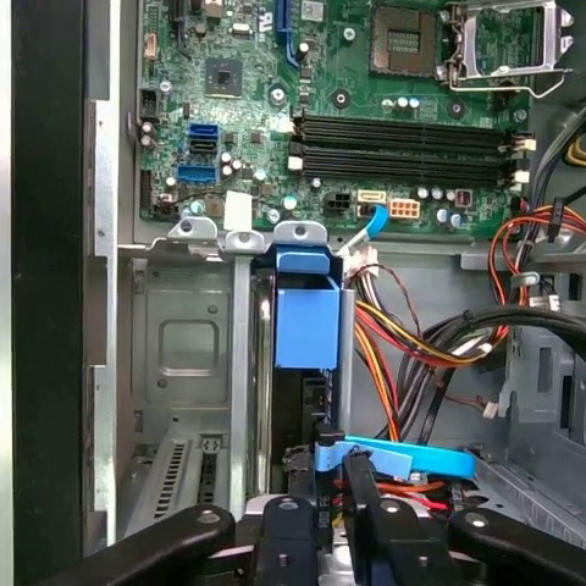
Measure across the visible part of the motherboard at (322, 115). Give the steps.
Physical span ≈ 24.4 cm
Edges: (138, 111), (526, 120)
Apparent span = √((526 − 138)² + (120 − 111)²) = 388 px
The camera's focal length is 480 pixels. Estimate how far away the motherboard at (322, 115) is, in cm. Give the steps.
Distance from the camera = focal length × physical span ÷ apparent span = 480 × 24.4 ÷ 388 = 30.2 cm
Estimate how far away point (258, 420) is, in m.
0.167
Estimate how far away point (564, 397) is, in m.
0.284
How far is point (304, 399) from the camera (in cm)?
16.5
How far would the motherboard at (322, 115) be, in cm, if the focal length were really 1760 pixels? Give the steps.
Distance from the camera = focal length × physical span ÷ apparent span = 1760 × 24.4 ÷ 388 = 110.7 cm
